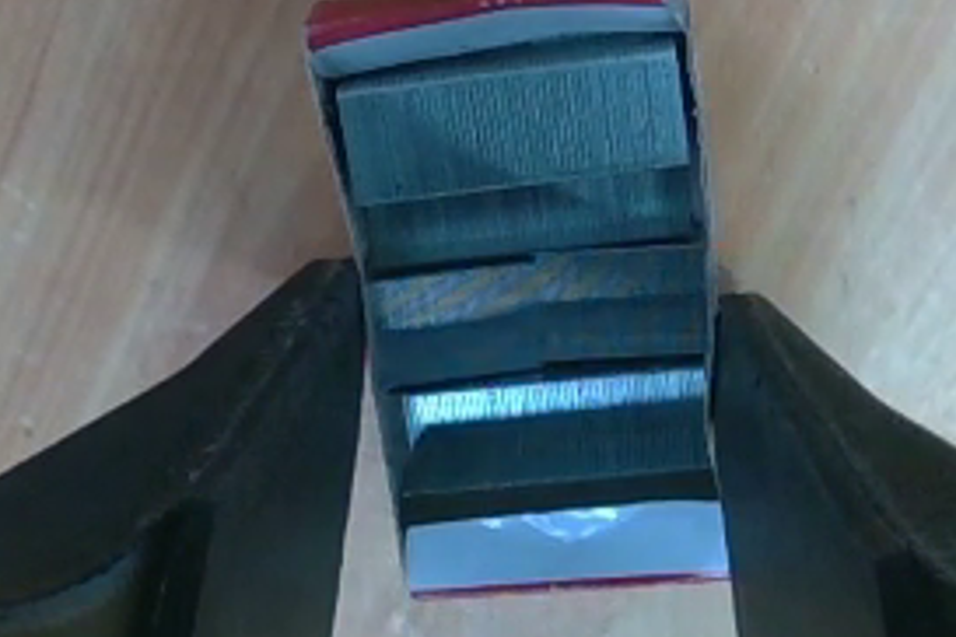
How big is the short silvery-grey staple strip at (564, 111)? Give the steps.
True size ≈ 3.4 cm
Edge pixels: (344, 140), (685, 96)
Size in the image = √((685 - 344)² + (140 - 96)²) = 344 px
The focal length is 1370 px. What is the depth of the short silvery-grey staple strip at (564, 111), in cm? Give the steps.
Distance from the camera = focal length × true size / size in the image = 1370 × 3.4 / 344 = 13.5 cm
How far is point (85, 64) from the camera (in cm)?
14.6
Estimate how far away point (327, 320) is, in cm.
12.8
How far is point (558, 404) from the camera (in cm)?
14.7
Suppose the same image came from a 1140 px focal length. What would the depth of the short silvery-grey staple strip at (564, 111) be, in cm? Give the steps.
Distance from the camera = focal length × true size / size in the image = 1140 × 3.4 / 344 = 11.3 cm
